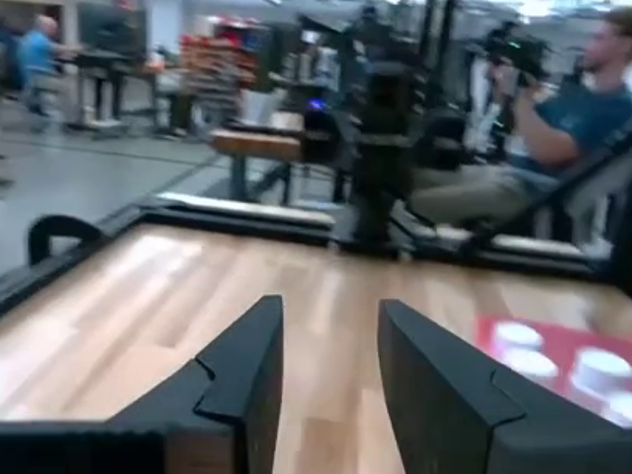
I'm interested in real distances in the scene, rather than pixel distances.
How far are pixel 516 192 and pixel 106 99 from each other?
434.4 centimetres

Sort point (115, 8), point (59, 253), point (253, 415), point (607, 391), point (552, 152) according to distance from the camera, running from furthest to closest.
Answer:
point (115, 8) → point (552, 152) → point (59, 253) → point (607, 391) → point (253, 415)

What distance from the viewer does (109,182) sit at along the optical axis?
408.4 cm

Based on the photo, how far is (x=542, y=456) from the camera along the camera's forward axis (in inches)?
2.03

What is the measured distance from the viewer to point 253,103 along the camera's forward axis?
206.8cm

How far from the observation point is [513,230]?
2.453 ft

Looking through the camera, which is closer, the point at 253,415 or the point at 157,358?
the point at 253,415

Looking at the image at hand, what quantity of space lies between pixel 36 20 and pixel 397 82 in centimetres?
518.0

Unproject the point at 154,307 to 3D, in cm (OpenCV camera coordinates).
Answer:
(-18.0, 7.8, 54.6)

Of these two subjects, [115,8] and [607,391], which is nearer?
[607,391]

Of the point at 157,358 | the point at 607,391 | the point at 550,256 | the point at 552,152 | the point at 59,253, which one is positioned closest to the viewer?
the point at 607,391

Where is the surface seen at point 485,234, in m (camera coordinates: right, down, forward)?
(0.249, -0.003, 0.752)

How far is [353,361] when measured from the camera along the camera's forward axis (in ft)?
1.602

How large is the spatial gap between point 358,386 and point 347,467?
0.099 meters

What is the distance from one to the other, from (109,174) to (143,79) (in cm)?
130.2

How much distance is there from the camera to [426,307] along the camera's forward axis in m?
0.621

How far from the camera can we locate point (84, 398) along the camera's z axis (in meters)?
0.390

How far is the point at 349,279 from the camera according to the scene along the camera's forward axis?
2.209 ft

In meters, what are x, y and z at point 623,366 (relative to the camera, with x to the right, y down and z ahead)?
(0.231, 0.097, 0.386)

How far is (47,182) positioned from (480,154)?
334.9 centimetres

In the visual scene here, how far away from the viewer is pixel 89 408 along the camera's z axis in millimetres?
381

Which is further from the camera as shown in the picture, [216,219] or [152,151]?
[152,151]

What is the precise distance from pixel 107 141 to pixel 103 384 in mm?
5279
